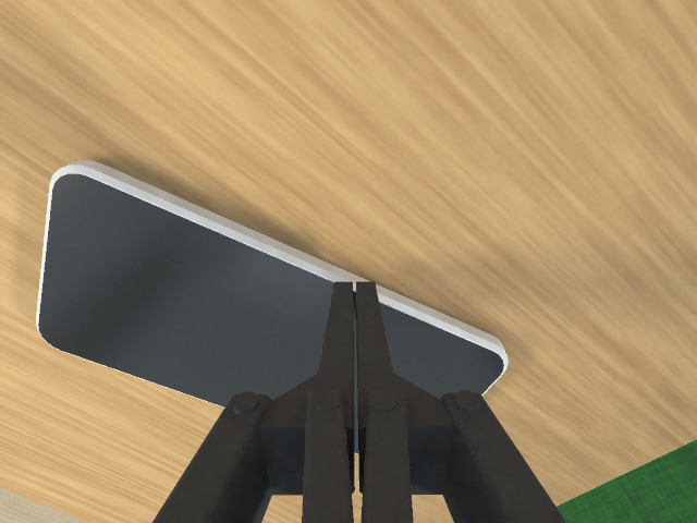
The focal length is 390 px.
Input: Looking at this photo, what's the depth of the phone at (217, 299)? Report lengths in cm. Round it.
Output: 13
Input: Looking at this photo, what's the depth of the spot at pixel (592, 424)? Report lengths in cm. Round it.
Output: 16
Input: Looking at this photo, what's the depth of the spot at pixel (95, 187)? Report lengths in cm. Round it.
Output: 11
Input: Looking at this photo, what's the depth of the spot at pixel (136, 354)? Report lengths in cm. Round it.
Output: 14
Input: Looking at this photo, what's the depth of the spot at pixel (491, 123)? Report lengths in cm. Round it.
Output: 11
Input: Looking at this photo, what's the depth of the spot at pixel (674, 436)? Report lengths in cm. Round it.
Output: 16
